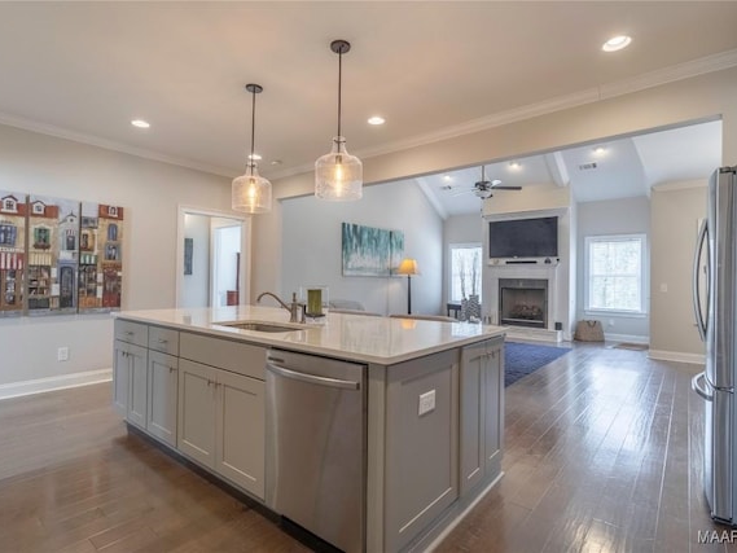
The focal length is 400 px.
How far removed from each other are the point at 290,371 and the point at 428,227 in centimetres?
846

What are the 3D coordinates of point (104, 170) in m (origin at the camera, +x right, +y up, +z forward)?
(-3.04, 1.22, 4.58)

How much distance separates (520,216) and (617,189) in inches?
71.3

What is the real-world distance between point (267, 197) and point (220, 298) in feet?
14.5

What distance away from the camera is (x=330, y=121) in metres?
3.93

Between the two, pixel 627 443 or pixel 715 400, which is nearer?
pixel 715 400

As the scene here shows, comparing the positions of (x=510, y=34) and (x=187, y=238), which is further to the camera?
(x=187, y=238)

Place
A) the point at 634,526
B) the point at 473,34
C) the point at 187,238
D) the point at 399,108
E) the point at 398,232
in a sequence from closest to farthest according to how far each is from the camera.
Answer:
1. the point at 634,526
2. the point at 473,34
3. the point at 399,108
4. the point at 187,238
5. the point at 398,232

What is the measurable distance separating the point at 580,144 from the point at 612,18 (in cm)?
117

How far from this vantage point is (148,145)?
15.5 ft

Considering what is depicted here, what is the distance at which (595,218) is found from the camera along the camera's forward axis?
324 inches

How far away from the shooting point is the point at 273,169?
5.68 m

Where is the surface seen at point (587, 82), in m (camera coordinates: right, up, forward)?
(1.70, 1.51, 3.11)

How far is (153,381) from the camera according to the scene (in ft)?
9.06

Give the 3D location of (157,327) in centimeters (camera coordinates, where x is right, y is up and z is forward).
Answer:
(-145, -35, 274)

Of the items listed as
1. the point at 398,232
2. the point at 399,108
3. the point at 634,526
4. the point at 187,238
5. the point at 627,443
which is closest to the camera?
the point at 634,526

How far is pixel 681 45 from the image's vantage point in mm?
2620

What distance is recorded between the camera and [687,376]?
16.6 feet

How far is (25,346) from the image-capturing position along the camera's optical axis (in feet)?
13.2

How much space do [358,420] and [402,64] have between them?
2452 mm

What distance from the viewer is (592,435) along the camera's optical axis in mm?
3169

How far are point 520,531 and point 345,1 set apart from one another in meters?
2.94

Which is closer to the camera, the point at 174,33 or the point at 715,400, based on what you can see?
the point at 715,400
